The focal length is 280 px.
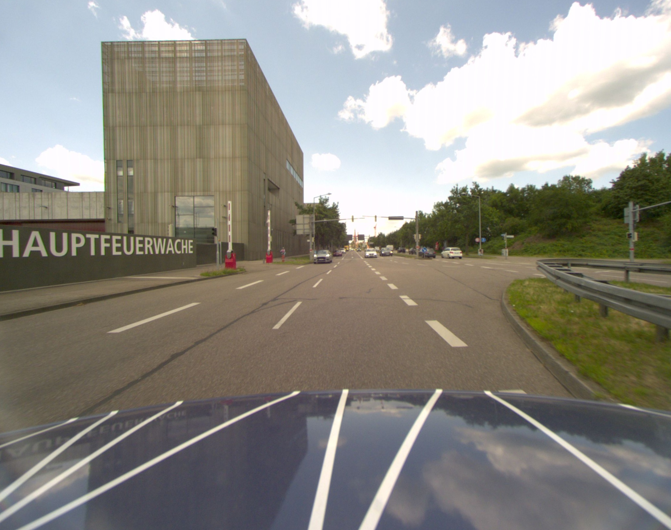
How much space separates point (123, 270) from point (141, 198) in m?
24.1

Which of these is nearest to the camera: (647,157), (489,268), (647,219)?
(489,268)

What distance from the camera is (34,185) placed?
8241cm

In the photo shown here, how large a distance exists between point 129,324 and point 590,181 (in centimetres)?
8367

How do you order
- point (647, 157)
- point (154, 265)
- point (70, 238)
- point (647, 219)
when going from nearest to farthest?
point (70, 238) < point (154, 265) < point (647, 219) < point (647, 157)

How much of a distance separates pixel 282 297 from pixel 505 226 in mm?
55117

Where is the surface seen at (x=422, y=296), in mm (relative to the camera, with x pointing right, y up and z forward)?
(2964, -1048, 9320)

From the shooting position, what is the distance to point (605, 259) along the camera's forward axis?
1284 inches

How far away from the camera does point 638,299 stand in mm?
6497

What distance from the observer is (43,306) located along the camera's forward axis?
28.1 ft

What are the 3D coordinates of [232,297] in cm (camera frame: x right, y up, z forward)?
(-373, -116, 1028)

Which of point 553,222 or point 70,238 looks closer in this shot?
point 70,238

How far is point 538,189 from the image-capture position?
56.1m

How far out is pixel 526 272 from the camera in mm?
16352

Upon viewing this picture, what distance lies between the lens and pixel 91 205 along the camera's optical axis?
3526 centimetres

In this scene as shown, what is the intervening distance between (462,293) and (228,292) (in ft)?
29.9

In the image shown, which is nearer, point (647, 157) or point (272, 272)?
point (272, 272)

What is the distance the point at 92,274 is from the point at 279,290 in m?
9.77

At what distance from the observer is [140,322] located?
707 centimetres

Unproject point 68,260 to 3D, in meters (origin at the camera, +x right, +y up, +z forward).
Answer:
(-11.81, 0.23, 12.73)

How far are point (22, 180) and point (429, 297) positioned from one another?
120m

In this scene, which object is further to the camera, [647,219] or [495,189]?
[495,189]

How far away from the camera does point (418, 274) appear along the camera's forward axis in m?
16.4
